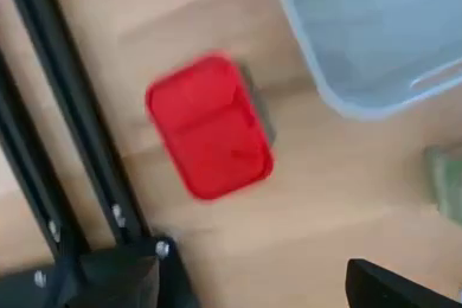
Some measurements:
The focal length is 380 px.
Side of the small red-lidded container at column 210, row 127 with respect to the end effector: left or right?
left
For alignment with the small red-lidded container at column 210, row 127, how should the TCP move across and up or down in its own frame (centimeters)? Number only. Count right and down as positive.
-1.3, -2.8
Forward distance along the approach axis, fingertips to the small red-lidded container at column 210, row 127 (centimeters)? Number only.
9.2
